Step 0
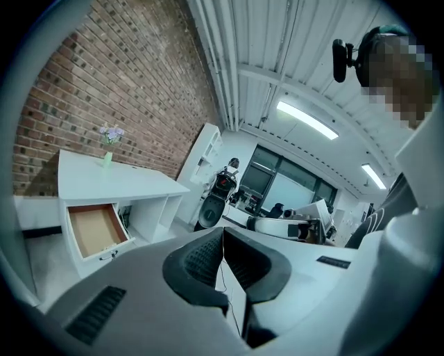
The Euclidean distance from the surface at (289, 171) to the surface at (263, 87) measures 2.93m.
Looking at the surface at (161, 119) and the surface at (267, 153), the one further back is the surface at (267, 153).
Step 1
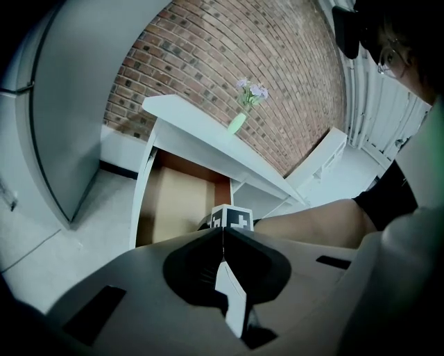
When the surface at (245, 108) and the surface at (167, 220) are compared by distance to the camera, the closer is the surface at (167, 220).
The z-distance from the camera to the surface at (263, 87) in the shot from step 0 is 1.66m.
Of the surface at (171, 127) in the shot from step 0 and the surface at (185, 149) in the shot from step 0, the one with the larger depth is the surface at (185, 149) in the shot from step 0.
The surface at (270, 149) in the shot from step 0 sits 3.57m from the camera.
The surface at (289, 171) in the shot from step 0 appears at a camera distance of 3.49m.
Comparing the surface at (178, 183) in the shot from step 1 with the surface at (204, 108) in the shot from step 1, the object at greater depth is the surface at (204, 108) in the shot from step 1.
